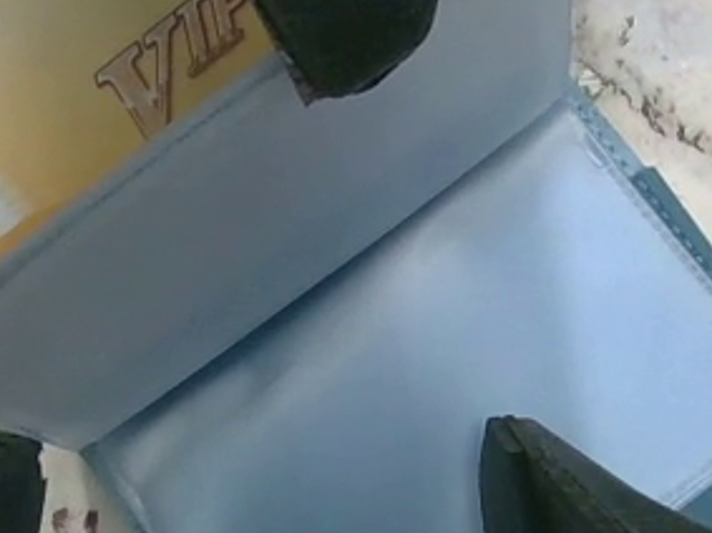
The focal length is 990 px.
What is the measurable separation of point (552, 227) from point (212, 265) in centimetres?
5.9

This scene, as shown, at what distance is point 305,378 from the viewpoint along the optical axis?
16.0 centimetres

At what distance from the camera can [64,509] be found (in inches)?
6.58

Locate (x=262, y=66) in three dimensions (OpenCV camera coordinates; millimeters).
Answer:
(-10, -21, 106)

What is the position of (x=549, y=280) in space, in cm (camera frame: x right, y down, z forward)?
(3.1, 0.2, 16.1)

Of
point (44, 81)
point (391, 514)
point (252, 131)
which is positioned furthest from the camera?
point (391, 514)

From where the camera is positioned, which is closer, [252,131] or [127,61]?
[252,131]

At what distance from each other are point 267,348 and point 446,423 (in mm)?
31

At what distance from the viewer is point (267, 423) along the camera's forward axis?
0.524ft

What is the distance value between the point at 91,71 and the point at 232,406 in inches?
2.26

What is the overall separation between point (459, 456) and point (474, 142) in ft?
0.165

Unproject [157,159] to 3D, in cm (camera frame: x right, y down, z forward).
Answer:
(-2.1, -1.1, 10.4)

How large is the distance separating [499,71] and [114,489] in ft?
0.298

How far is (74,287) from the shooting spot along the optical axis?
0.375ft

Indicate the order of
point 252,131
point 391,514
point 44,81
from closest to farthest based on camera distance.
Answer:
point 252,131
point 44,81
point 391,514

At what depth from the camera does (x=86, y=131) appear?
13.7 centimetres

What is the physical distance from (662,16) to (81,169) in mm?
98

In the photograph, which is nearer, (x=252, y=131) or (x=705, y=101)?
(x=252, y=131)

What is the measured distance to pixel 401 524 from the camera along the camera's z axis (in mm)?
159

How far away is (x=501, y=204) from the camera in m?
0.161

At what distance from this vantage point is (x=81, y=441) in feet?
0.505

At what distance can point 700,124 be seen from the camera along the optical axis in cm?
16.7

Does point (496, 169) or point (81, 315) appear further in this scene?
point (496, 169)
